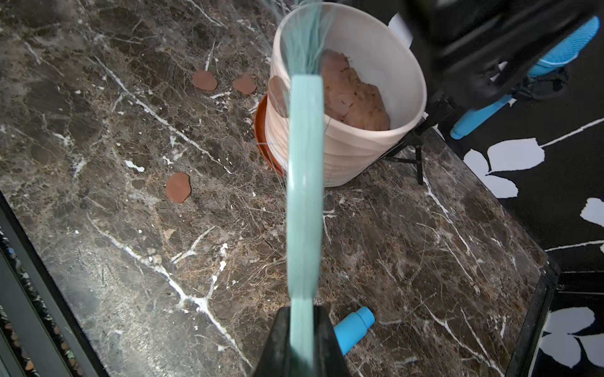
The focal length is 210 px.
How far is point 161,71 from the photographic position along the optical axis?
1.260 feet

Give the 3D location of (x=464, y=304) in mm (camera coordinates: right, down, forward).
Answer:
(304, 189, 388)

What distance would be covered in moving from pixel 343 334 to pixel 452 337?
0.217 metres

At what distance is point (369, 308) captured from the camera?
13.48 inches

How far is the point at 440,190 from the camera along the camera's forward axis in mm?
464

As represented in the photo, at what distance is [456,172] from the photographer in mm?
493

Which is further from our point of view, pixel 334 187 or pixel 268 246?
pixel 334 187

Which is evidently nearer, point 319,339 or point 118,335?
point 319,339

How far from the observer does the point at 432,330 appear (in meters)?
0.357

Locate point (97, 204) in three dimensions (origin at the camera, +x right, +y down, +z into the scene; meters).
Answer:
(-0.280, 0.013, 0.293)

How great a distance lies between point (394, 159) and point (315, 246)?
44.5 centimetres

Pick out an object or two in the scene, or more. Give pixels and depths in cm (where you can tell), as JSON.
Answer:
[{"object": "ceramic pot", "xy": [353, 153], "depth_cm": 25.2}, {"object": "blue cylinder", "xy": [354, 329], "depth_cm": 29.8}, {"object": "pale teal brush", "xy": [304, 195], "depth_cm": 6.1}, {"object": "orange saucer", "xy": [261, 137]}]

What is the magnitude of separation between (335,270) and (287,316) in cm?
28.4

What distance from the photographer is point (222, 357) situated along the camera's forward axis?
27.3 centimetres

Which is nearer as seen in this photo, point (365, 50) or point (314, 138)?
point (314, 138)

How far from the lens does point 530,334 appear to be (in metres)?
0.420

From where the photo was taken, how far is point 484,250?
0.440 m

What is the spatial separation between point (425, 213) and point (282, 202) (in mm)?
296
